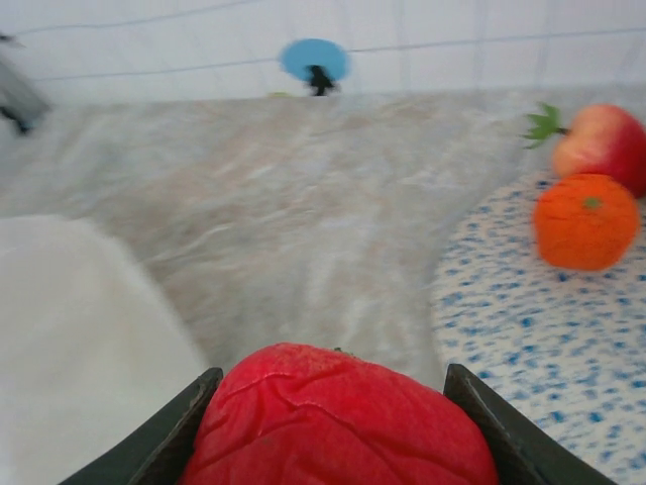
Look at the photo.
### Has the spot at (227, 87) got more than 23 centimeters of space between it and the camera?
yes

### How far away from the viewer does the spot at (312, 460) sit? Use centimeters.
Maybe 6.3 centimeters.

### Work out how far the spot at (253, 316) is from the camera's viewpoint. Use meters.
It's 0.334 meters away.

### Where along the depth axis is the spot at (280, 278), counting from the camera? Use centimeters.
Close to 34.8 centimeters.

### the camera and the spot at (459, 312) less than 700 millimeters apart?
yes

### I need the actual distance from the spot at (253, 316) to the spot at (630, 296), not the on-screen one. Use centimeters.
They're about 27.2 centimeters apart.

